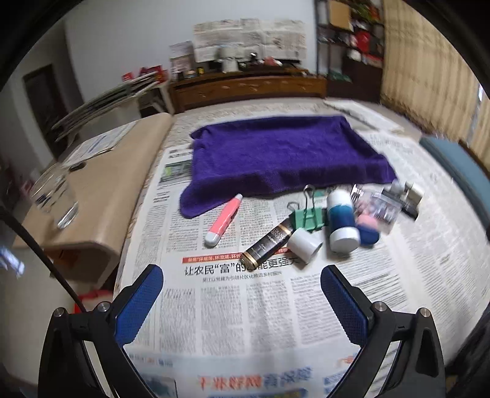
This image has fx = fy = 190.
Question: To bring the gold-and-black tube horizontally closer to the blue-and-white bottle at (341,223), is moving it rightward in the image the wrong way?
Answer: no

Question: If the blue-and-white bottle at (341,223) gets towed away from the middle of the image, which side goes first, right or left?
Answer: right

